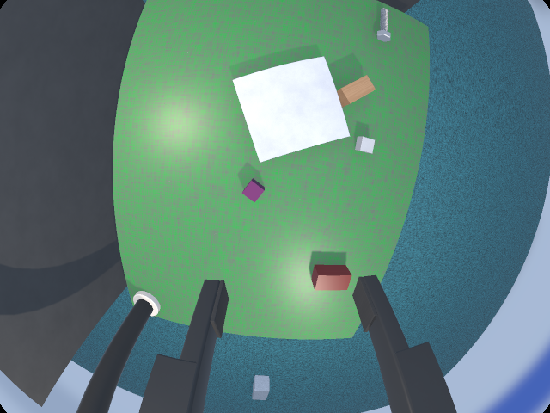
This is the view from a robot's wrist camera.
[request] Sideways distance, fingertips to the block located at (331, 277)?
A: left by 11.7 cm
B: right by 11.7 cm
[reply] B
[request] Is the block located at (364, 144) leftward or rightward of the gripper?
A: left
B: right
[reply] B
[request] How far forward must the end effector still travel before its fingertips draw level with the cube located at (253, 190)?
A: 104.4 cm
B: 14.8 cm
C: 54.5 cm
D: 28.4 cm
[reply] D
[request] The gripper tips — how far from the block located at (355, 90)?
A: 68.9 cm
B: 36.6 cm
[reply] B
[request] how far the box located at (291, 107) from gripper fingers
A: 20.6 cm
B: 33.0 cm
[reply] B
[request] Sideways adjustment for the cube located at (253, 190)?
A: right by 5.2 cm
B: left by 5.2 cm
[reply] B
